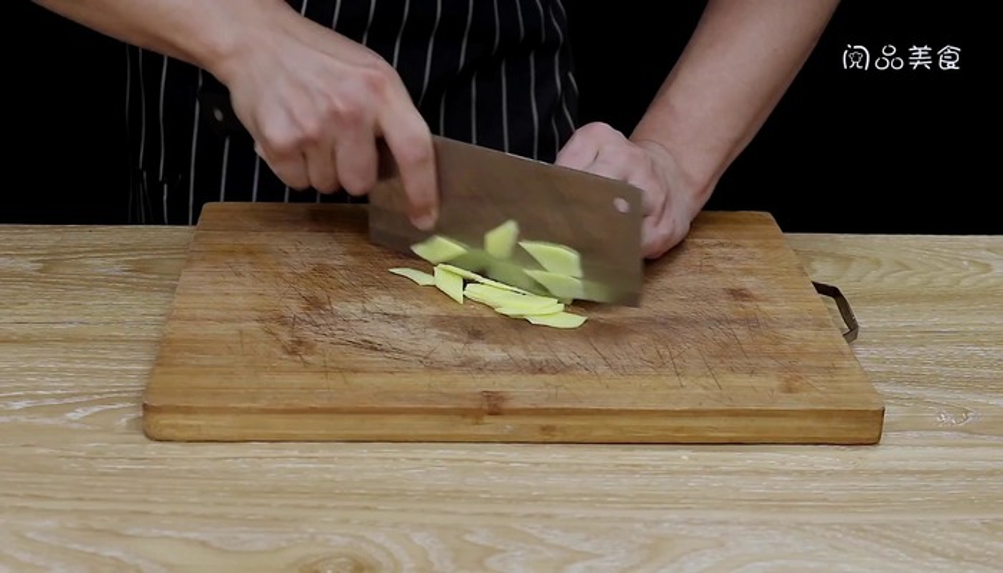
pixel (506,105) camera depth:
157.7 cm
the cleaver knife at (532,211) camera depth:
137.8 cm
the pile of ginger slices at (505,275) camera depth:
141.0 cm
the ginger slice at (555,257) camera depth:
138.1 cm
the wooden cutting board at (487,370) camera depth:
127.0 cm
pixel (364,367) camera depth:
126.7 cm
